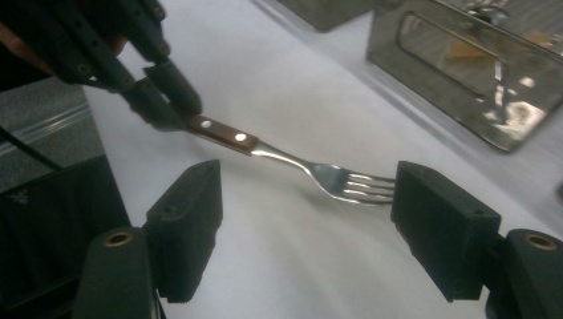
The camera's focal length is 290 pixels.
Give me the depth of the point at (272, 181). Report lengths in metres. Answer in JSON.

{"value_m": 0.207}

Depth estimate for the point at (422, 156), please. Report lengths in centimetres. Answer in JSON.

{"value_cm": 21.3}

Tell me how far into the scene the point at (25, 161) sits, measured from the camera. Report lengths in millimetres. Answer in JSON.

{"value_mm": 1030}

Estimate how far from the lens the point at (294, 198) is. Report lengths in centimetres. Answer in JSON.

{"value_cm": 19.8}

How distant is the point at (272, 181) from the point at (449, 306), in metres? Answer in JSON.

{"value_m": 0.127}

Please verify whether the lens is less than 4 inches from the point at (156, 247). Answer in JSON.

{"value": true}

